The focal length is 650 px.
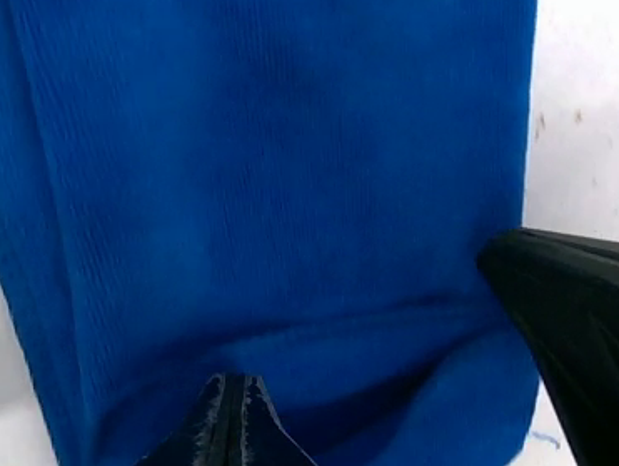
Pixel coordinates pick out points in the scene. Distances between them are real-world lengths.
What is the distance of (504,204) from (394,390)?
0.209 ft

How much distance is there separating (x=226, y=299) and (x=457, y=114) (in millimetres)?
77

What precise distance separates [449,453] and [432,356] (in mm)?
38

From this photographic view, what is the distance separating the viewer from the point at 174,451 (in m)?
0.094

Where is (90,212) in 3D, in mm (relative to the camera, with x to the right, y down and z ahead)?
(-46, -4, 135)

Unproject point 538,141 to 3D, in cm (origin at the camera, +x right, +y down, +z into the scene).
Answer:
(6.8, -2.7, 19.8)

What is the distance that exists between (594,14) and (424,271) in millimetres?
87

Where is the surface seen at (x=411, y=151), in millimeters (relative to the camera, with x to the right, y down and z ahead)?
(26, -21, 171)

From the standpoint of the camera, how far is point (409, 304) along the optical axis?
188 mm

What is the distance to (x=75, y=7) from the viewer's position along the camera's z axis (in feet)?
0.398

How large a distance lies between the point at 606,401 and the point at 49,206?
13.5cm

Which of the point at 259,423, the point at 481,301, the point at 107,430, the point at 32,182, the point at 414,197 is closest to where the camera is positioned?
the point at 259,423

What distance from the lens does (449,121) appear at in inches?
6.83

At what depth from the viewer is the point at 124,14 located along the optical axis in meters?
0.126

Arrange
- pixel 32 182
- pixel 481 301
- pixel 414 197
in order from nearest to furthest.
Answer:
pixel 32 182, pixel 414 197, pixel 481 301

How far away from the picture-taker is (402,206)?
176 millimetres

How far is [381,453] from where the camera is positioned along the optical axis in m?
0.196

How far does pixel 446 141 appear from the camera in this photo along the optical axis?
175 mm

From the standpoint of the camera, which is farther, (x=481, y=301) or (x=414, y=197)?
(x=481, y=301)

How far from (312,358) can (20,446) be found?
3.07 inches

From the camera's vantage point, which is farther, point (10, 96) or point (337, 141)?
point (337, 141)

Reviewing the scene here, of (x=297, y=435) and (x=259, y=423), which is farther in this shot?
(x=297, y=435)

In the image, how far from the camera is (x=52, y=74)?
0.123 m
